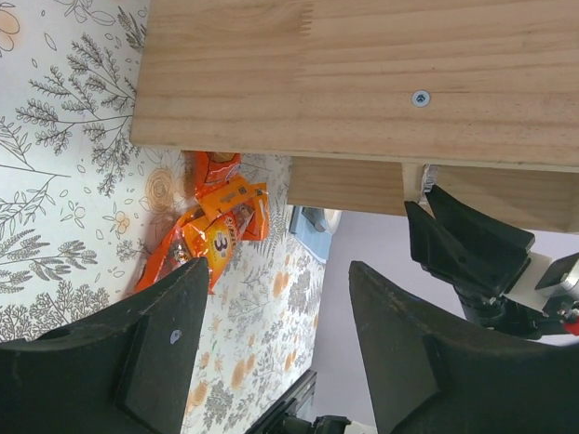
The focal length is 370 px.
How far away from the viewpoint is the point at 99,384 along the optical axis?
6.0cm

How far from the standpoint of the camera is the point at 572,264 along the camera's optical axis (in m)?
0.335

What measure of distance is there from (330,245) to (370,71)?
0.833 metres

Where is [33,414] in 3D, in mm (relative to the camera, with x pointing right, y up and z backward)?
(-36, -28, -49)

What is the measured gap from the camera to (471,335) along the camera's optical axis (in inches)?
2.89

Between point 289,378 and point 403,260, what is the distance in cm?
43.1

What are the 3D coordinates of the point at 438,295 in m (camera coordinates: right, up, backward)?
(0.384, -0.201, -0.941)

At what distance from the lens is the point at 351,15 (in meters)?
0.232

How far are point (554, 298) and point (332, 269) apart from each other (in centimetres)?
69.8

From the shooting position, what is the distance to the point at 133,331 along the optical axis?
7.6 centimetres

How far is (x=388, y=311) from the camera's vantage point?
0.309ft

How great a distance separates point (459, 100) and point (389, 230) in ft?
2.691

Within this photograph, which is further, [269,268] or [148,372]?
[269,268]

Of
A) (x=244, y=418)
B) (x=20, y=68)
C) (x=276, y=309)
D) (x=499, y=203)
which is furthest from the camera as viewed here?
(x=276, y=309)

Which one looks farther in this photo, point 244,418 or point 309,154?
point 244,418

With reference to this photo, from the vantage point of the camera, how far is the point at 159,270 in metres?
0.301

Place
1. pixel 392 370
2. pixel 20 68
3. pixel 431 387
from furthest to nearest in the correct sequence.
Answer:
pixel 20 68 → pixel 392 370 → pixel 431 387

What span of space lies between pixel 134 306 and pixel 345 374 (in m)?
1.014

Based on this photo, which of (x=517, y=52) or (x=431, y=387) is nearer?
(x=431, y=387)

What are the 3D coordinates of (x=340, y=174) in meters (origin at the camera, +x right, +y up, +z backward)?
(0.086, 0.072, -0.621)

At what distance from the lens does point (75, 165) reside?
0.236 meters

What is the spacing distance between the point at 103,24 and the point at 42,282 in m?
0.176

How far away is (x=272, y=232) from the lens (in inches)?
23.12
